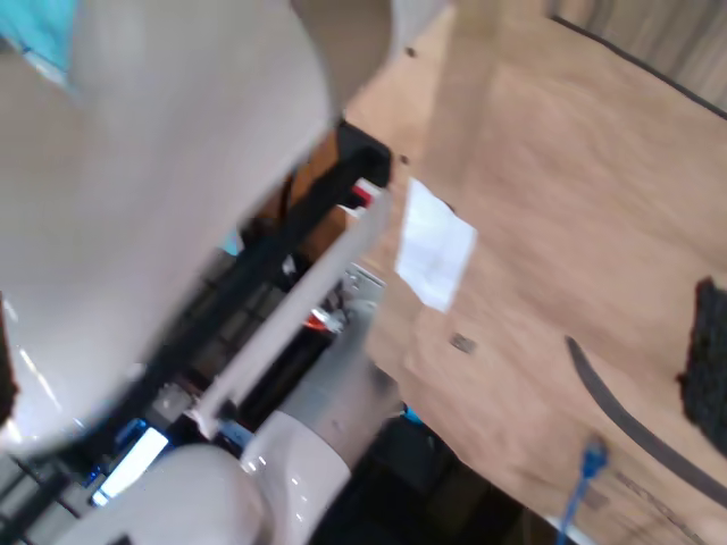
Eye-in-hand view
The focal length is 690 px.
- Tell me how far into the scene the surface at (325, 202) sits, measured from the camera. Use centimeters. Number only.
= 54.6
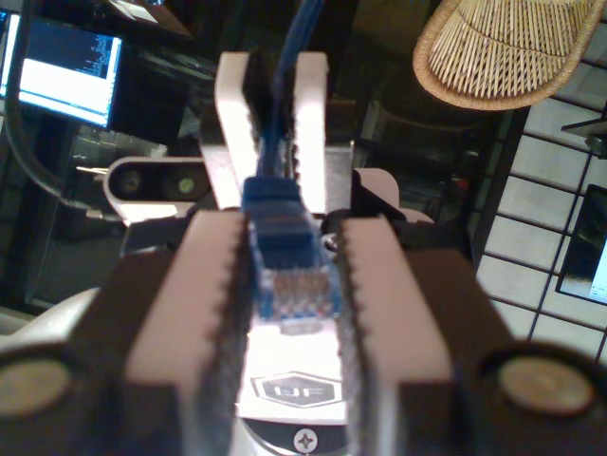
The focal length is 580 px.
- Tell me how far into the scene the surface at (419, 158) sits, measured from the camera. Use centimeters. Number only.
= 250.6
